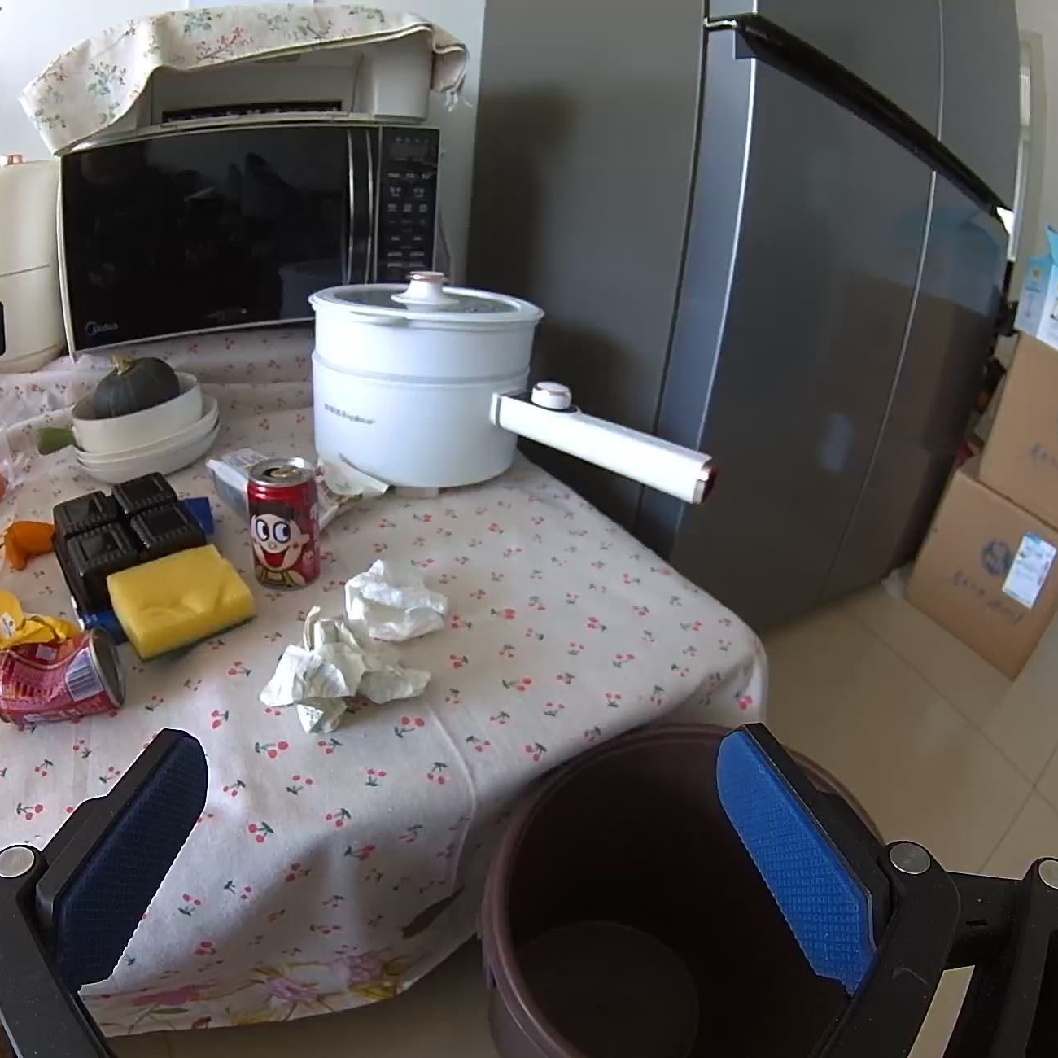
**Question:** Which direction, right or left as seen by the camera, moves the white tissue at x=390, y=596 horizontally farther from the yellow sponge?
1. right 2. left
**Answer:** 1

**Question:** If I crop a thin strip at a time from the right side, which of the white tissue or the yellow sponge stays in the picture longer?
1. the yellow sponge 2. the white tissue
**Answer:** 1

